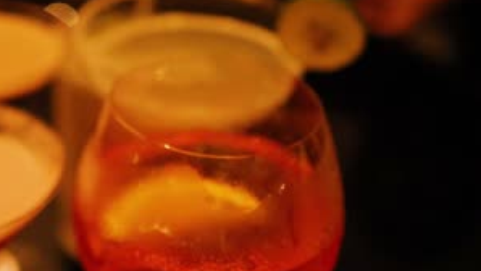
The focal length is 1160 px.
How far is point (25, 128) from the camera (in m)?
0.508
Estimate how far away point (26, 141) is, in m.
0.505
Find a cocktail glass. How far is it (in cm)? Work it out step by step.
Pixel: (167, 37)
Endpoints: (54, 102), (276, 5)
Span in the image = sqrt((276 - 54)^2 + (102 - 5)^2) = 242 px
Real span ≈ 10.8 cm
Distance = focal length * real span / span in the image = 1160 * 10.8 / 242 = 51.8 cm
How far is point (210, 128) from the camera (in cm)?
45.2
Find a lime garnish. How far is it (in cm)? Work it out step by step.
Pixel: (322, 29)
Endpoints: (283, 7), (360, 52)
Span in the image = sqrt((360 - 283)^2 + (52 - 7)^2) = 89 px
Real span ≈ 3.4 cm
Distance = focal length * real span / span in the image = 1160 * 3.4 / 89 = 44.3 cm
